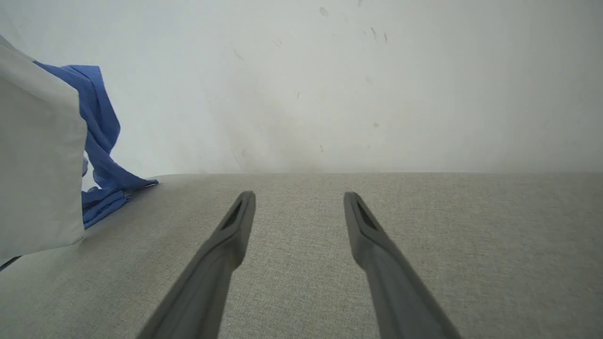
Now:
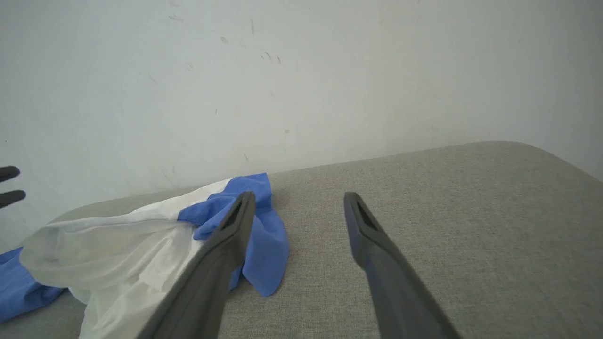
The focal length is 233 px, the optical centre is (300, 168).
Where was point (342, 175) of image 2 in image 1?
[460, 194]
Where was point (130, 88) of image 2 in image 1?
[213, 63]
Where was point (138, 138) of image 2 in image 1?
[214, 115]
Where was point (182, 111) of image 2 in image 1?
[262, 91]
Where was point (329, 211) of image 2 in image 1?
[455, 247]
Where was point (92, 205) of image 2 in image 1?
[166, 177]
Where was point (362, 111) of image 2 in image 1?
[483, 111]
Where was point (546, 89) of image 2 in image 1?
out of view
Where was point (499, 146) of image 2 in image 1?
out of view
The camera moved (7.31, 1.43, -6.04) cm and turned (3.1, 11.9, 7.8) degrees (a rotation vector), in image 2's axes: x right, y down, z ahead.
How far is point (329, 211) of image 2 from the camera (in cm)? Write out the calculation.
In image 1: (455, 247)
Lens distortion: small
Without the rotation = (455, 247) rotated by (-3.1, -11.9, -7.8) degrees = (404, 235)
Disparity in x = 404 - 329 = 75 px
Pixels from centre = 404 - 300 = 104 px
Depth = (focal length * move right - pixels from centre * move ahead) / disparity = (233 * 7.31 - 104 * (-6.04)) / 75 = (1703.23 - (-628.16)) / 75 = 2331.39 / 75 = 31.1 cm
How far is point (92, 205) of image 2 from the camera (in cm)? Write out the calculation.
In image 1: (166, 177)
Lens distortion: too large to triangulate
Depth ≈ 56.5 cm
